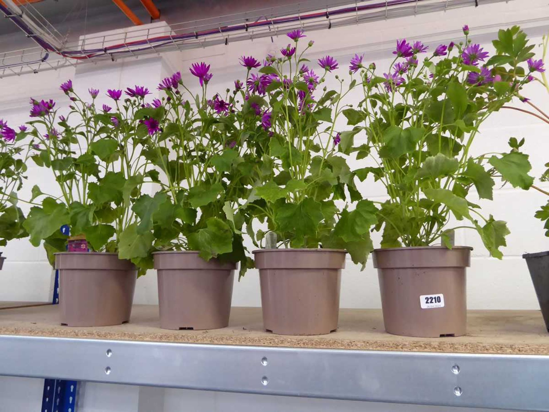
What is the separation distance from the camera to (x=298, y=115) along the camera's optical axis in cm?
74

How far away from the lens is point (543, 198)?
1.23 metres

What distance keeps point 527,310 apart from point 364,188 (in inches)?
23.4

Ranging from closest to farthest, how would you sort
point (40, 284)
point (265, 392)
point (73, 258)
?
point (265, 392)
point (73, 258)
point (40, 284)

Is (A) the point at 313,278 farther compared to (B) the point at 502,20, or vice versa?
(B) the point at 502,20

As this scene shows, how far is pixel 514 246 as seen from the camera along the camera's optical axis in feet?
4.00

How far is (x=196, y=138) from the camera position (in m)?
0.98

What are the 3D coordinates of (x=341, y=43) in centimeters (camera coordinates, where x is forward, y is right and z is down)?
(153, 26, -62)

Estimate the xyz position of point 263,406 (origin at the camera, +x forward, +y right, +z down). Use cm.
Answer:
(122, -3, 61)

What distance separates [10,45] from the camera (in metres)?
2.04

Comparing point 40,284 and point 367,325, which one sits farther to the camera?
point 40,284

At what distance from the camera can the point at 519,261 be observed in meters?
1.22

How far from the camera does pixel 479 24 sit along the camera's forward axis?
4.60ft

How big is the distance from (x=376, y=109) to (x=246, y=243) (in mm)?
648

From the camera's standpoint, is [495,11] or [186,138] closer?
[186,138]

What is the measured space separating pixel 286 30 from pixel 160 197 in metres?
1.03

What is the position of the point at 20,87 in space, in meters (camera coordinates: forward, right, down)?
(1.97, -1.25, -0.58)

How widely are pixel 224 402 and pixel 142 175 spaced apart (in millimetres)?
835

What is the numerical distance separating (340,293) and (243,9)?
1240 millimetres

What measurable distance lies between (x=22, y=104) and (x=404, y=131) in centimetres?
198

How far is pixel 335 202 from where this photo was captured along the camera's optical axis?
54.4 inches

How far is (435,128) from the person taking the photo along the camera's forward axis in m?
0.73

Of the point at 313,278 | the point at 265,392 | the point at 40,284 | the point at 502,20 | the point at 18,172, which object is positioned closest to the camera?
the point at 265,392
